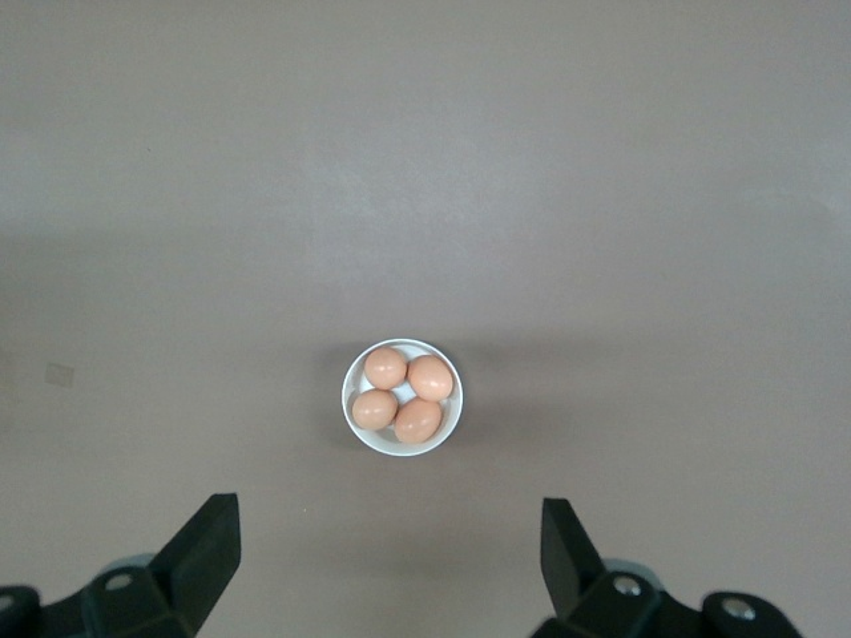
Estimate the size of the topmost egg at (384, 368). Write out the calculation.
Physical span ≈ 4.0 cm
Endpoints: (364, 368), (406, 368)
Span in pixels = 406 − 364 = 42 px
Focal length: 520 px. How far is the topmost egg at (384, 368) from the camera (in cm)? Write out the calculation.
Depth = focal length × physical span / span in pixels = 520 × 4.0 / 42 = 49.5 cm
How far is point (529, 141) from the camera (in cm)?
52.5
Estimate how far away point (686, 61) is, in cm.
51.6
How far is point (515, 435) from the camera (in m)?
0.562
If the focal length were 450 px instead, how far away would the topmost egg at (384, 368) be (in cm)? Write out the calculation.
Depth = focal length × physical span / span in pixels = 450 × 4.0 / 42 = 42.9 cm
